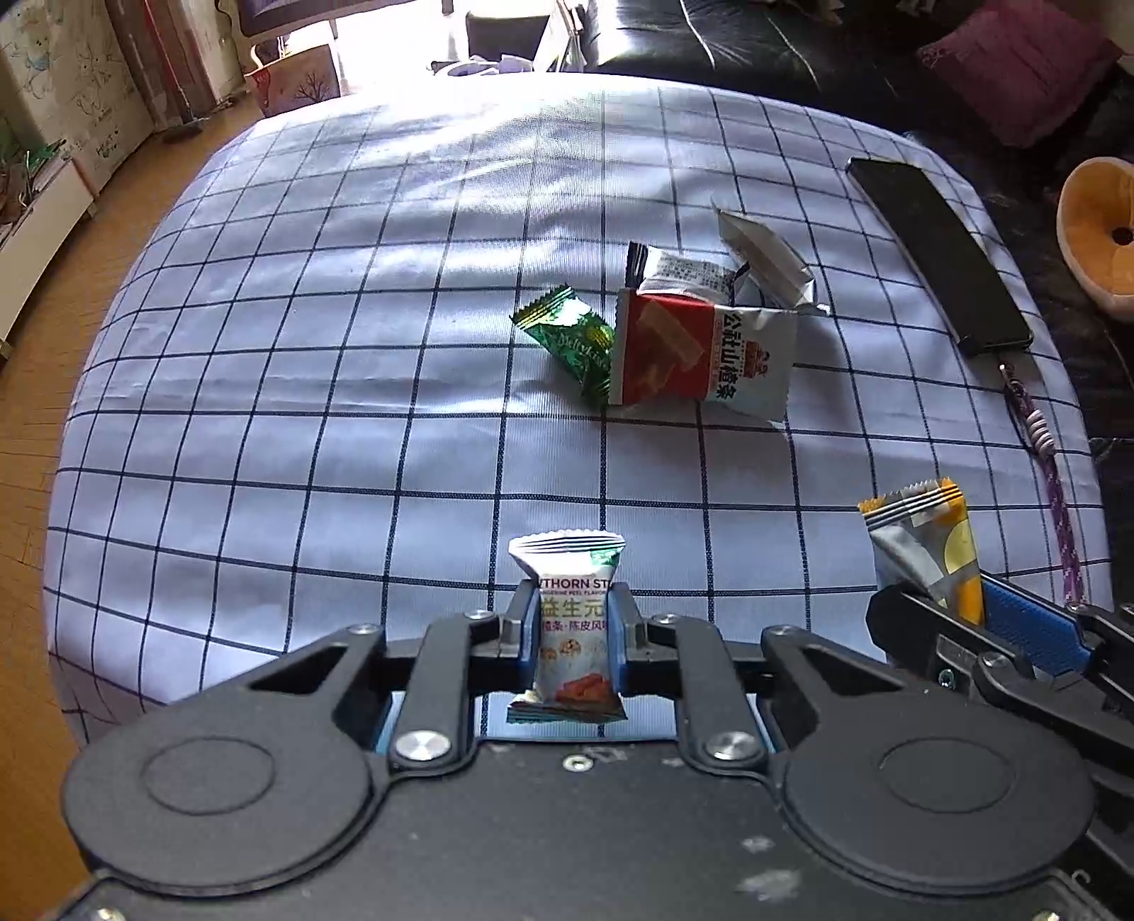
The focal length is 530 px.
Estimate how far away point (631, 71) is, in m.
0.89
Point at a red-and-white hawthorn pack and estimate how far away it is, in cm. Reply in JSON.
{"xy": [699, 350], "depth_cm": 21.4}
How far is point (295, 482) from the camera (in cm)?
20.5
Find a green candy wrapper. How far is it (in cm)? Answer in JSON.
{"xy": [570, 340], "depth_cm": 21.9}
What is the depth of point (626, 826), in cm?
4.7
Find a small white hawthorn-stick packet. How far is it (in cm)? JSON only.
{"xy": [570, 624], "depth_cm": 13.2}
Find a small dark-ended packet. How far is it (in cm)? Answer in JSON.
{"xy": [680, 273], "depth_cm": 22.6}
